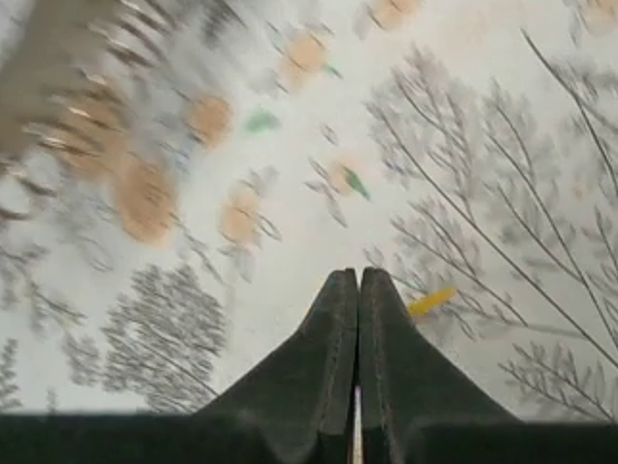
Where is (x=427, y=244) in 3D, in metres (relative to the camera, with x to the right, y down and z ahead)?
(0.034, 0.003, 0.214)

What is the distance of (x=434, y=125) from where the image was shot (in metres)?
0.213

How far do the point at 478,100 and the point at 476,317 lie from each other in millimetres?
60

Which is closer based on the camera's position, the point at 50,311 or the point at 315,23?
the point at 315,23

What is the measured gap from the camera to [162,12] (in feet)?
0.891

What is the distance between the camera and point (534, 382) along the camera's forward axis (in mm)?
196

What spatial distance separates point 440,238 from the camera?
21.2 cm

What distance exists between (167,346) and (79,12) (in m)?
0.120

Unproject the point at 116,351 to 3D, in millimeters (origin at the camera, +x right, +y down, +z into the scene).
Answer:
(-69, 43, 279)

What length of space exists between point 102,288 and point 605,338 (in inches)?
7.04

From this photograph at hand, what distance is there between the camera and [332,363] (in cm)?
9.6

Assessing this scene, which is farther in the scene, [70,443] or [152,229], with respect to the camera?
[152,229]

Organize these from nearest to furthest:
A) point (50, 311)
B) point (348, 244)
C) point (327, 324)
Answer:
point (327, 324), point (348, 244), point (50, 311)

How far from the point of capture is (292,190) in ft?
0.785

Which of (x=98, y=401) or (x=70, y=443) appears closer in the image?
(x=70, y=443)

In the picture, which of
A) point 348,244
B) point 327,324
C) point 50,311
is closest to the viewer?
point 327,324

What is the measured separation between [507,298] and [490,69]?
63 millimetres

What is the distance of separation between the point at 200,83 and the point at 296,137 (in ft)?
0.149

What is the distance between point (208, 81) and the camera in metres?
0.259

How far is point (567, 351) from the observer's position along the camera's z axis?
7.54 inches

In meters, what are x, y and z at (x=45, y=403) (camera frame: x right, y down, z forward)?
(-0.100, 0.065, 0.300)

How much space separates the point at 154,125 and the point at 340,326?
0.180 m

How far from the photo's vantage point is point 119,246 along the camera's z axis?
280mm
